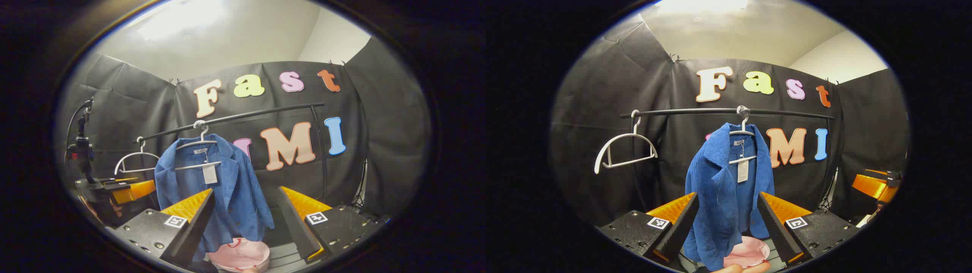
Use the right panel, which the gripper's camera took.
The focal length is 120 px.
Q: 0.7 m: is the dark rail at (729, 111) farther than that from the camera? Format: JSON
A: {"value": false}
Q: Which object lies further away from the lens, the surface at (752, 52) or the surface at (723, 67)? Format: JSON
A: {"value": "surface at (752, 52)"}
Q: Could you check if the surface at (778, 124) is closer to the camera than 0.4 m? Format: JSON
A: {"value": false}
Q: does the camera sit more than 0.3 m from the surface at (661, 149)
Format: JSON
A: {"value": true}
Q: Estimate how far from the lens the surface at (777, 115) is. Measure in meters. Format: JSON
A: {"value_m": 0.767}
